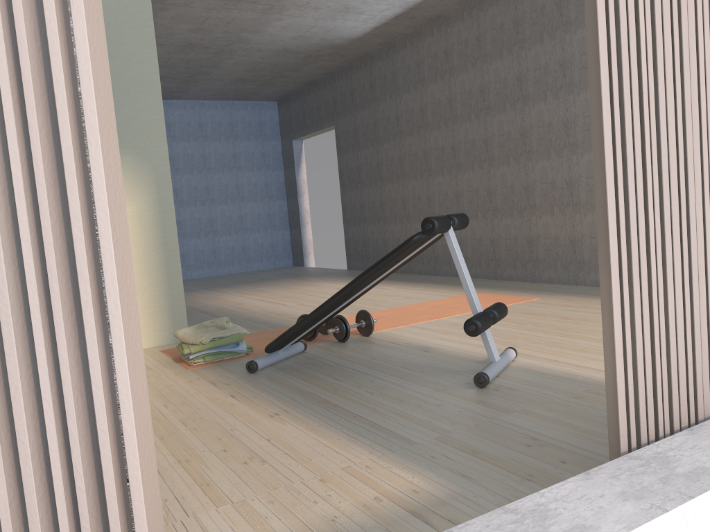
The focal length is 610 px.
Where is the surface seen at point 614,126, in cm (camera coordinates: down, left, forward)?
(-28, -52, 123)

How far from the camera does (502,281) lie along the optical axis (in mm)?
6050

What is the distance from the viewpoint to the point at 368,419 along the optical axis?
2363 millimetres

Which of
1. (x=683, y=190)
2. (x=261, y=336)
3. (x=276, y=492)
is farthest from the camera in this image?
(x=261, y=336)

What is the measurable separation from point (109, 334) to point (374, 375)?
6.22ft

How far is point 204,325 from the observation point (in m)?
3.75

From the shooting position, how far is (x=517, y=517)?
1.03 meters

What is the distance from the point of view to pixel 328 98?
28.7 feet

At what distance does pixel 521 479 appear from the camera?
5.71 ft

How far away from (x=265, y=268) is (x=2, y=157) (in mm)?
9599

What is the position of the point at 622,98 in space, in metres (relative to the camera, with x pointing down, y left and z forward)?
(-0.34, -0.54, 1.25)

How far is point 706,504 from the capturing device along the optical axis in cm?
106

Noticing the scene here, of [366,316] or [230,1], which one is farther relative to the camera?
[230,1]

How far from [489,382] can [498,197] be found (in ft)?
12.1

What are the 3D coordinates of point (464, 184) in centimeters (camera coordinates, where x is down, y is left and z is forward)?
(-86, -115, 646)

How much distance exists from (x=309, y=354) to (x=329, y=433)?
1.35 metres

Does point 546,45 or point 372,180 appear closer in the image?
point 546,45

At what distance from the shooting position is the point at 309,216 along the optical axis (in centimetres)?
1012

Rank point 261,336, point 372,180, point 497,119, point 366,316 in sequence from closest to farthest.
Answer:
1. point 366,316
2. point 261,336
3. point 497,119
4. point 372,180

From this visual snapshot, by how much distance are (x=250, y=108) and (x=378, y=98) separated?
10.3 ft

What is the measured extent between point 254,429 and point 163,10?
455 centimetres

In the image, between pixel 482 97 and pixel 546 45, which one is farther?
pixel 482 97

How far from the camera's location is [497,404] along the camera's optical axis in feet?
7.90
